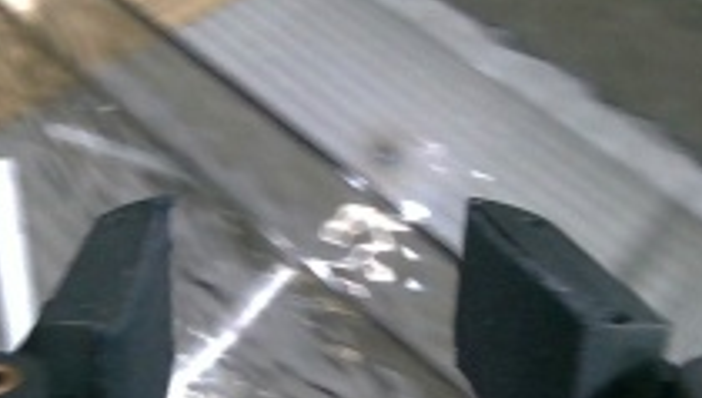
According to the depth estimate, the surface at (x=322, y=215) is 20.4 cm from the camera.
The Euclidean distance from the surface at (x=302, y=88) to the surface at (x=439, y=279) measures 15.0 cm.
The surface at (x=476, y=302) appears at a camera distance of 9.6 cm.
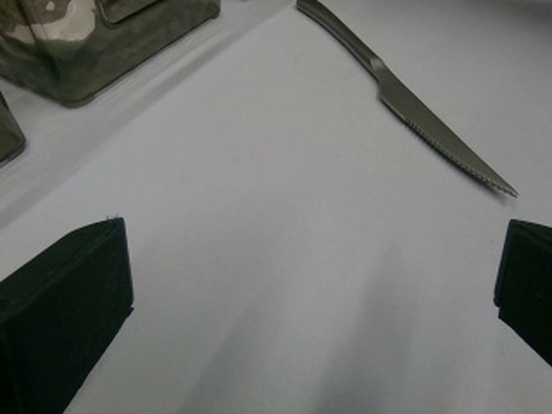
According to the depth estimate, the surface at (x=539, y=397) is 13.0 cm from the camera.
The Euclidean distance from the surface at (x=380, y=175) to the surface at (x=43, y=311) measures 16.4 cm.
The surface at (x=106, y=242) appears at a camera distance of 7.7 cm.
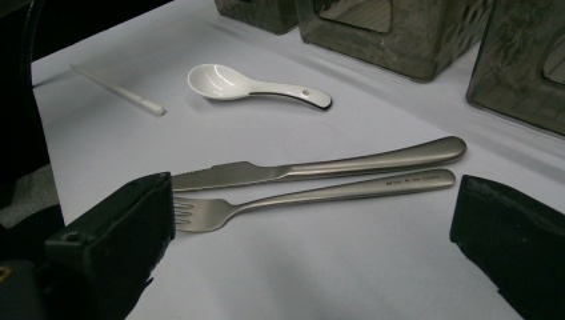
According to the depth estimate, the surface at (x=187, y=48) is 36.3 cm from the camera.
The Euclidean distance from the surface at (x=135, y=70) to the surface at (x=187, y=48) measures 6.9 cm.
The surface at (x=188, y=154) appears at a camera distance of 22.7 cm.
